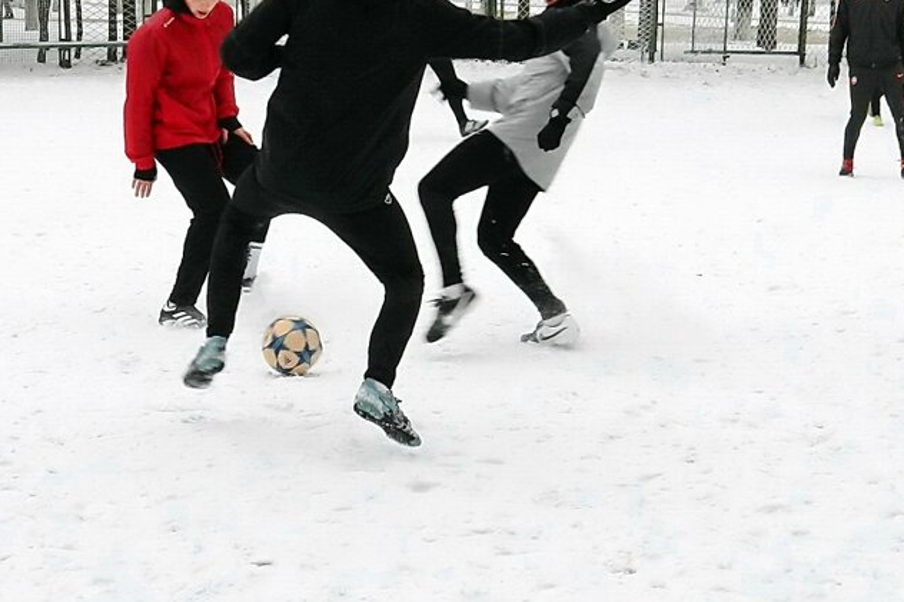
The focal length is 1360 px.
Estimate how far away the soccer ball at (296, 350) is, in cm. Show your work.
Edge pixels: (261, 346), (322, 346)
Real size ≈ 24.5 cm
Size in the image = 322 - 261 = 61 px
Distance from the camera = focal length × real size / size in the image = 1360 × 24.5 / 61 = 546.2 cm
